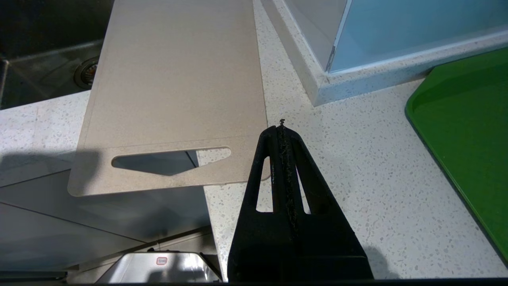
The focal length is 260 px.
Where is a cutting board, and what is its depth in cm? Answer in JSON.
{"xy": [178, 79], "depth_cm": 37.4}
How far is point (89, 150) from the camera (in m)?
0.330
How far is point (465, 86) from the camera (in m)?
0.352
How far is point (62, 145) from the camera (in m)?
0.339
